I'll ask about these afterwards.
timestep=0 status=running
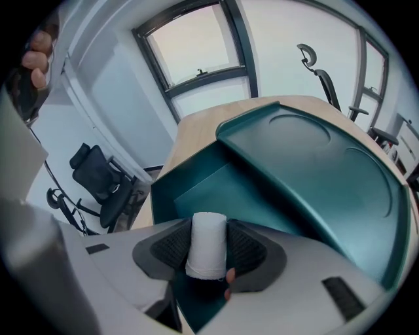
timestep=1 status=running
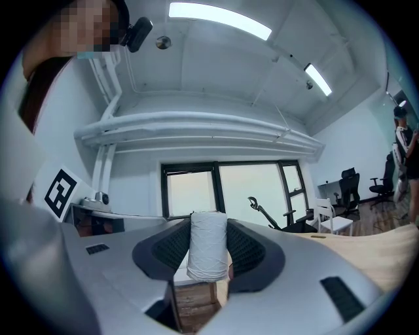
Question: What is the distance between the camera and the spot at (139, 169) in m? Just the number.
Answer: 1.15

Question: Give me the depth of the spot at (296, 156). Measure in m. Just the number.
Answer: 2.16

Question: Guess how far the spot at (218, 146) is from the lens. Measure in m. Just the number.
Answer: 1.53

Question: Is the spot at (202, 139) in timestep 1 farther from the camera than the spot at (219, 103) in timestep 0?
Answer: yes

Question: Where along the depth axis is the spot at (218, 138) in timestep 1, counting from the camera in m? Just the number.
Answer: 1.47

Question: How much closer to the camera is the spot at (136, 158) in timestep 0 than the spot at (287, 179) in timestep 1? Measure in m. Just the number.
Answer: 0.86

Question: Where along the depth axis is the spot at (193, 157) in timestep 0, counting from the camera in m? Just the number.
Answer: 0.13

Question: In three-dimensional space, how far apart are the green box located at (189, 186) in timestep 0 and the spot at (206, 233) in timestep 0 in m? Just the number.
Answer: 0.08

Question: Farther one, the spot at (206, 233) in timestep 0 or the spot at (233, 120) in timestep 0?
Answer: spot at (233, 120) in timestep 0

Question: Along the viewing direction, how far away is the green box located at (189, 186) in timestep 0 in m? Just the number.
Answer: 0.16

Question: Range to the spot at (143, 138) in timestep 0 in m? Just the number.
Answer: 1.01

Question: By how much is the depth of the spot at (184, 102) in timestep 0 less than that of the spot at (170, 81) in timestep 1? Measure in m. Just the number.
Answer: 0.38

